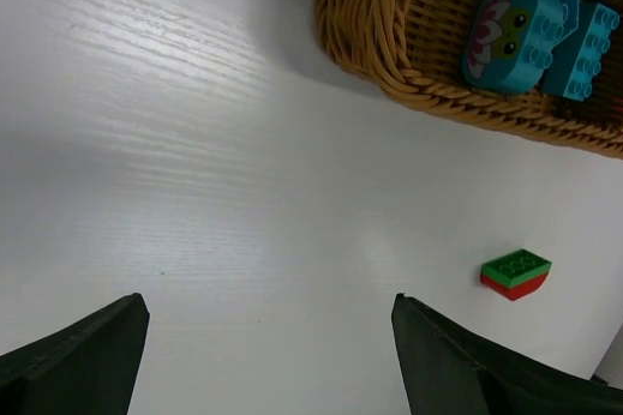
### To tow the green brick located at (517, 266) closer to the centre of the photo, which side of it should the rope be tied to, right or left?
left

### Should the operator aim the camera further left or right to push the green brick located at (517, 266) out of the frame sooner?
left

